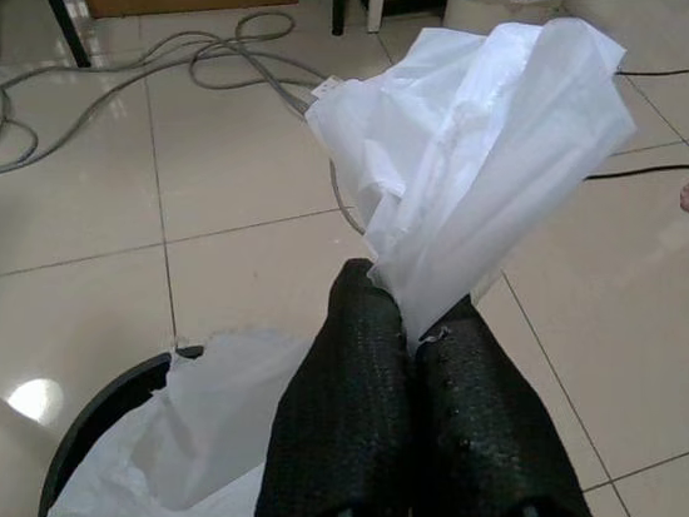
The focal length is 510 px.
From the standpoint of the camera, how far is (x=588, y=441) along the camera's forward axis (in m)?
0.764

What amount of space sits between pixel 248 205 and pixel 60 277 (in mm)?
334

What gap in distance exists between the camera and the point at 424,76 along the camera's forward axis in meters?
0.100

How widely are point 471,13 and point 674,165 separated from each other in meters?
0.535

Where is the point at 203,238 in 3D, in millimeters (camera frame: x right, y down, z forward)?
(-250, -35, 905)

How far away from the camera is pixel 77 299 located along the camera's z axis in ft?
2.766

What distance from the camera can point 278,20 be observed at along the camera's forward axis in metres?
1.229

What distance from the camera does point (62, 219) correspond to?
2.996ft

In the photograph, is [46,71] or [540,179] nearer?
[540,179]

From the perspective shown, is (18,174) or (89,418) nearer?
(89,418)

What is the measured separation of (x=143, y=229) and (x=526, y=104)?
36.07 inches

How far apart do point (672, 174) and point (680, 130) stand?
148mm

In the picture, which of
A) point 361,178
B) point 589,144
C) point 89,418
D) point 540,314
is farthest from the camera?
point 540,314

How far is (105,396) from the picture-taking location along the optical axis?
0.494 m

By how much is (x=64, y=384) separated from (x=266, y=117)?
2.022ft

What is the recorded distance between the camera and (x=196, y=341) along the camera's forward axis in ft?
2.668

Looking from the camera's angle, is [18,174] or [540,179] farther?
[18,174]

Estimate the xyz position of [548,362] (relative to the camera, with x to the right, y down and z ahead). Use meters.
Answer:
(0.331, 0.170, 0.820)

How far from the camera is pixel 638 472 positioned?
2.449 ft

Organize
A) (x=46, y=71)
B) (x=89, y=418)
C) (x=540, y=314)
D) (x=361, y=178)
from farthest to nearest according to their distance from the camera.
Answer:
1. (x=46, y=71)
2. (x=540, y=314)
3. (x=89, y=418)
4. (x=361, y=178)

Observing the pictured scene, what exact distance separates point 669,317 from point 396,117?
0.956 m

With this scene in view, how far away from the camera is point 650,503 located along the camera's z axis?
2.380ft

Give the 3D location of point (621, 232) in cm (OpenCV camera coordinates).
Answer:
(53.0, -5.0, 95.0)
